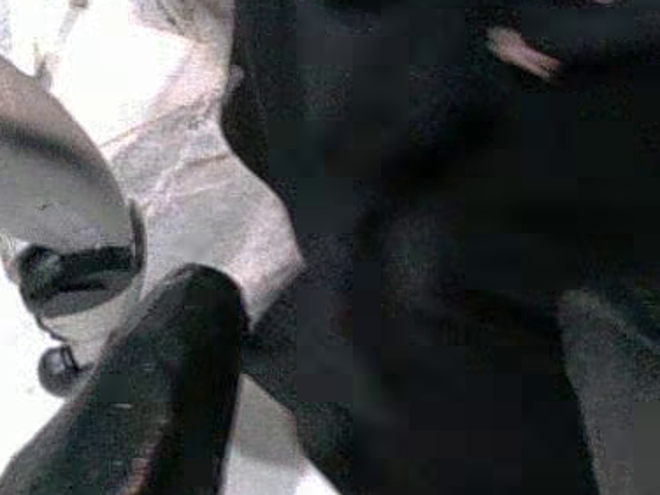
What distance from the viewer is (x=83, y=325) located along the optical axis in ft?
1.550

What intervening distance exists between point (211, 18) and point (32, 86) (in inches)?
28.92

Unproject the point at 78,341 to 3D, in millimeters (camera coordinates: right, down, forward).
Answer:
(-179, 67, 506)

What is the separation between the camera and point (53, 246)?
427 mm

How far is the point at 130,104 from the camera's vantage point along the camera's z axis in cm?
95.5

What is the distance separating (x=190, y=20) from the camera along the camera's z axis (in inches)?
40.53

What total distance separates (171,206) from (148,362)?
84.3cm

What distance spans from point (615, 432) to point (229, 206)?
2.742 feet

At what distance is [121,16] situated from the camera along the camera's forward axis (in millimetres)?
1024

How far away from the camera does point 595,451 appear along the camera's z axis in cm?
8.9

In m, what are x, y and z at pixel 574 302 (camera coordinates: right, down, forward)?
(0.034, 0.008, 0.096)

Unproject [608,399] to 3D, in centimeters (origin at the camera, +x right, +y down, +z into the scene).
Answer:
(3.4, 1.9, 8.5)

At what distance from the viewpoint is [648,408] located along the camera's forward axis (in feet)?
0.240

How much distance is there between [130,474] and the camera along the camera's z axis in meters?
0.061

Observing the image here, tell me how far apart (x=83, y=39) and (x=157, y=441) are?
3.403 feet

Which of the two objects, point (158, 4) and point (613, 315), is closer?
point (613, 315)

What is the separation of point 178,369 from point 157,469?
1.1 centimetres

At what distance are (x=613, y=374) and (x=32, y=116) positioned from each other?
1.047ft

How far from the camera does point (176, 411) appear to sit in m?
0.068
